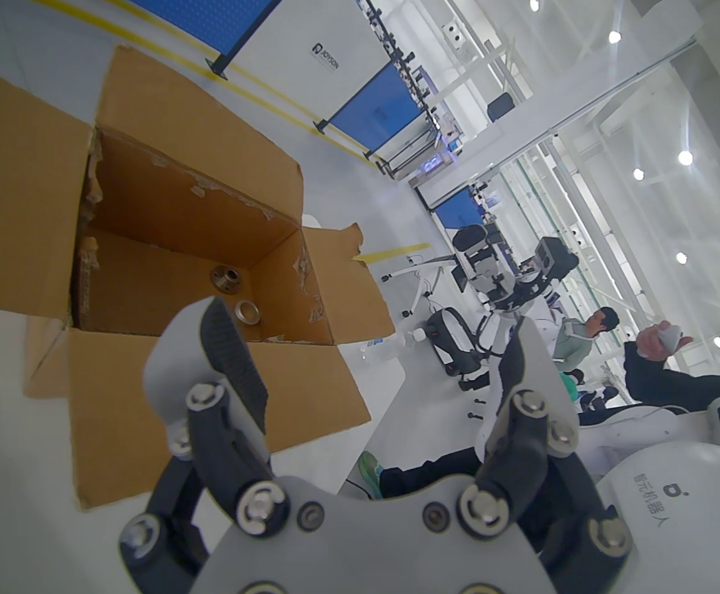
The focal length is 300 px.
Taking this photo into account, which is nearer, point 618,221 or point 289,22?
point 289,22

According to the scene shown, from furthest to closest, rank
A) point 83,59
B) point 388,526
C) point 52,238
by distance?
point 83,59, point 52,238, point 388,526

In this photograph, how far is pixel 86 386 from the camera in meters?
0.19

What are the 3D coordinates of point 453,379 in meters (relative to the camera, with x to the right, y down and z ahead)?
(1.023, 0.908, 3.215)

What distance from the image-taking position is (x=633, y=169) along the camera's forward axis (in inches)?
170.90

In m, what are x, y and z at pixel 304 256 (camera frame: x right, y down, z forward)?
(-0.094, -0.069, 0.511)

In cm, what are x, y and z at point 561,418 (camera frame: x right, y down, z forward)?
(5.4, 3.2, 7.6)

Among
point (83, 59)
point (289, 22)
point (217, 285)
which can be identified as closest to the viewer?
point (217, 285)

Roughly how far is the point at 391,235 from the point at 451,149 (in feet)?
7.49

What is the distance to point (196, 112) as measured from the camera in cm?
40.0

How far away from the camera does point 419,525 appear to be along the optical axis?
0.177 feet

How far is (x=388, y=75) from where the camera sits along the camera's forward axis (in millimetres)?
3121

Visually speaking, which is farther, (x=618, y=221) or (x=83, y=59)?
(x=618, y=221)

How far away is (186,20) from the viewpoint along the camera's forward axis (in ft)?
5.17

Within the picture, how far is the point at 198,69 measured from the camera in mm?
1796

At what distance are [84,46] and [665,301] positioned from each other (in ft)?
22.86

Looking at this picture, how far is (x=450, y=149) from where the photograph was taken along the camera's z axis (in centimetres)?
492.8

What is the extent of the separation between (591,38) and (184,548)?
5786mm

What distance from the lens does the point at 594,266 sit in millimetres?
5069

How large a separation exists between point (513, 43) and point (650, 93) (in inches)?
79.66

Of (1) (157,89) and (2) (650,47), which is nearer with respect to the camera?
(1) (157,89)

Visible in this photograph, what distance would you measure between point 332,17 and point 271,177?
2523mm

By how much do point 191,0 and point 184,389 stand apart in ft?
7.49
